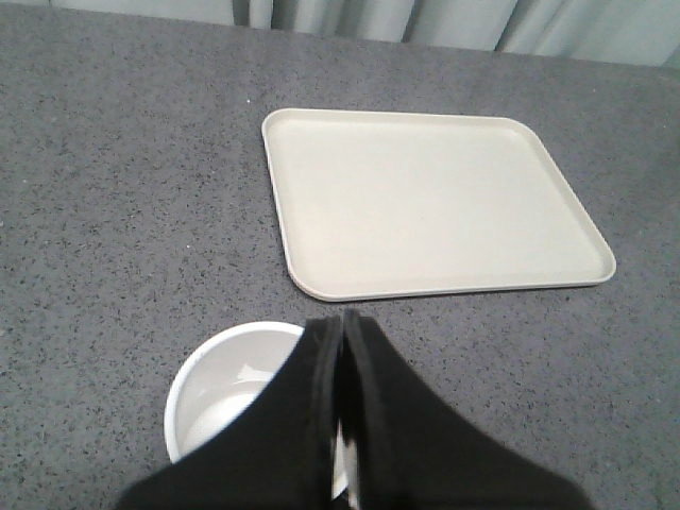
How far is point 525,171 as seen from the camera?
1.793 ft

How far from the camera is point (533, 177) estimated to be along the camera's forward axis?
21.40 inches

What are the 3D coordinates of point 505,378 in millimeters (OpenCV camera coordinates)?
(121, 109, 386)

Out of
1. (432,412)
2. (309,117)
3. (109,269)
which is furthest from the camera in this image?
(309,117)

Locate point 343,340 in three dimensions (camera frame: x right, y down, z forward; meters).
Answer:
(0.001, 0.023, 0.112)

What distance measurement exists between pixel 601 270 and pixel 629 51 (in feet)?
1.566

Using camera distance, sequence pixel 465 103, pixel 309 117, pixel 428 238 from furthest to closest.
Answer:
1. pixel 465 103
2. pixel 309 117
3. pixel 428 238

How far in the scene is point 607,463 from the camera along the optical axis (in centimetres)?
36.2

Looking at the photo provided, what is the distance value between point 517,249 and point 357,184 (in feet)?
0.513

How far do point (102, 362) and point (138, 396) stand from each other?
32mm

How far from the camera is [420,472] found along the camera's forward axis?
0.063 meters

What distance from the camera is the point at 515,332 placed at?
1.359 feet

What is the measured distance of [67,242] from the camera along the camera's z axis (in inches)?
14.69

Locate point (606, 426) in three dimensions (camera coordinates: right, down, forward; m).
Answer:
(0.192, 0.141, 0.380)

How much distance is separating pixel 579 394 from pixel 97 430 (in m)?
0.331

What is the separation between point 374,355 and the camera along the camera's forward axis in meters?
0.098

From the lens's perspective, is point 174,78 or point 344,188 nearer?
point 344,188

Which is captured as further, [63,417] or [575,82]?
[575,82]

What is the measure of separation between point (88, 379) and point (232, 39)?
0.399 meters

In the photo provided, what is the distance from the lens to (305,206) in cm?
44.5

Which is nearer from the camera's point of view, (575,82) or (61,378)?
(61,378)

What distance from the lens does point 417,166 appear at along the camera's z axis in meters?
0.512

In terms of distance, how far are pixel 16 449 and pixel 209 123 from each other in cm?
30.1
